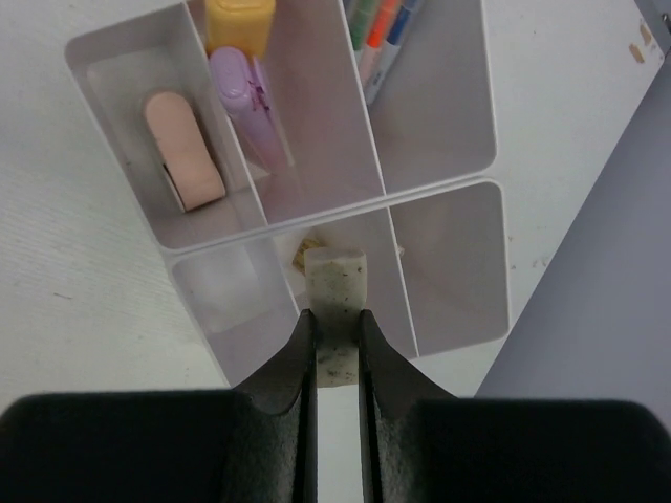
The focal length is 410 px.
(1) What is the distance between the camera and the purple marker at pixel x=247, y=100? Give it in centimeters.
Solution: Maybe 15.1 cm.
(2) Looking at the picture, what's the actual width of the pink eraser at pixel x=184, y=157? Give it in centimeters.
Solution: Close to 2.2 cm.
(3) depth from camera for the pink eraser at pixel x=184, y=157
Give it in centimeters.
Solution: Its depth is about 20.9 cm.
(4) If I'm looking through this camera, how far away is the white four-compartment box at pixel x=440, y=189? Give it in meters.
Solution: Roughly 0.180 m.
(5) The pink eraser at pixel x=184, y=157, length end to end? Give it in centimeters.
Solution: About 6.1 cm, I think.
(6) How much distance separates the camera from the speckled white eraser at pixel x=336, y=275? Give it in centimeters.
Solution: About 13.4 cm.
